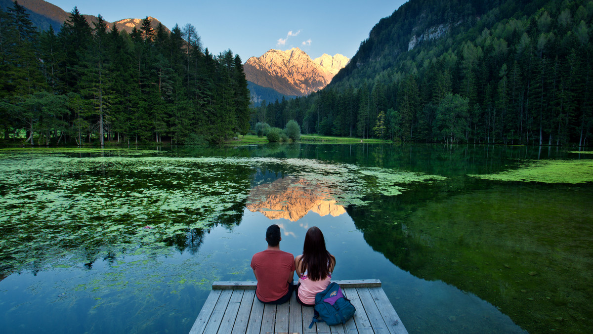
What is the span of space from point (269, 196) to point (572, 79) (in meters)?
71.1

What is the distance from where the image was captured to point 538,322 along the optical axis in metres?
4.17

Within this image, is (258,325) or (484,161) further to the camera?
(484,161)

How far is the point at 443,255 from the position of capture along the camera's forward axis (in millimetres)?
6473

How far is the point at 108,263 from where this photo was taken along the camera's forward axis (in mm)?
5840

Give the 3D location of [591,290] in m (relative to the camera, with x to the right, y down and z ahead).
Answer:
(5.38, 2.25, 5.00)

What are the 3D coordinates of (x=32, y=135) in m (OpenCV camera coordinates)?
(-37.26, -4.51, 38.72)

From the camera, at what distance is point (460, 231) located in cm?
796

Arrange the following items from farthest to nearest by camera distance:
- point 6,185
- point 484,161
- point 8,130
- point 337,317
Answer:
point 8,130, point 484,161, point 6,185, point 337,317

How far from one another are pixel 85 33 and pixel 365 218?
60783 mm

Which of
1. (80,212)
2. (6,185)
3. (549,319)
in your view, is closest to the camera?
(549,319)

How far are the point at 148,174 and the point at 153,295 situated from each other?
1372 cm

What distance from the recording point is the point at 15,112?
117 ft

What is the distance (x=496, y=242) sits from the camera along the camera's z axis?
23.5ft

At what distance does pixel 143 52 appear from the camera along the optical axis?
1902 inches

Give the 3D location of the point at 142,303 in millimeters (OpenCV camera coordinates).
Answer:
(-2561, 2258, 4543)

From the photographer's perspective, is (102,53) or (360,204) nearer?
(360,204)

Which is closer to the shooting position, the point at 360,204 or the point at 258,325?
the point at 258,325

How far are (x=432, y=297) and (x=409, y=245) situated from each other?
2.23m

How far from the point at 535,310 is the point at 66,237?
10272 mm

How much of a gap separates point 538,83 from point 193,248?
78.4 meters

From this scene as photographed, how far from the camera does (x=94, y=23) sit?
169 feet

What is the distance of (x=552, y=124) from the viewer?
180 ft
